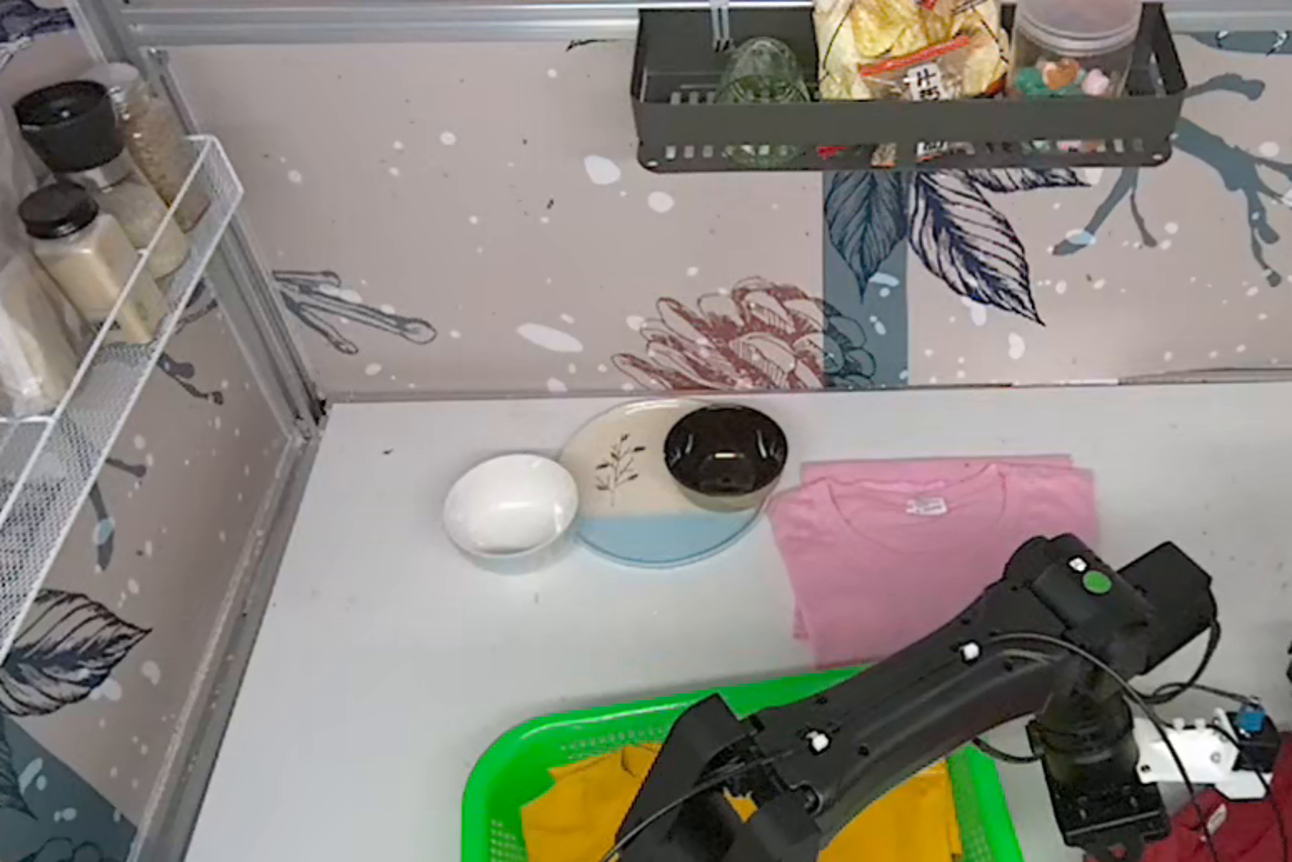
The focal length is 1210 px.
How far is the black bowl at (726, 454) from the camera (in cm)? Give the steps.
Opposite edges: (661, 454), (791, 454)
True size: about 11.8 cm
Size in pixels = 791 - 661 = 130 px
Distance = focal length * true size / size in pixels = 1210 * 11.8 / 130 = 109.8 cm
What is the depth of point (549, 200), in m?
1.122
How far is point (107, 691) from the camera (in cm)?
96.1
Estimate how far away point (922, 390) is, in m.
1.273
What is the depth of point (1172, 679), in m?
0.766
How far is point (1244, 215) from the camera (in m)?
1.164
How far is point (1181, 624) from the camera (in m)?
0.745
